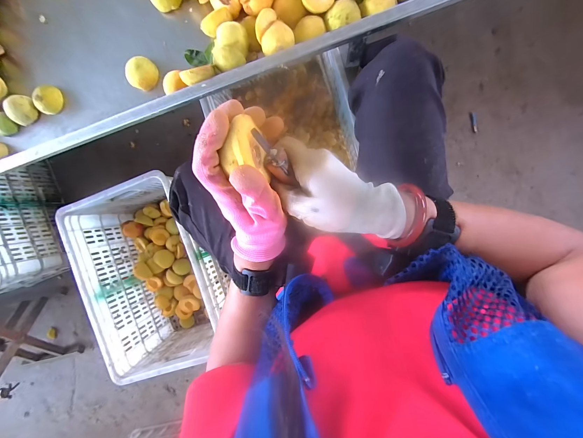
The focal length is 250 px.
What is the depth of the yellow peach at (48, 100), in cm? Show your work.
Edges: (32, 100), (65, 100)
True size ~ 7.2 cm
Size in the image = 65 - 32 = 33 px
Depth = focal length * true size / size in the image = 250 * 7.2 / 33 = 54.5 cm
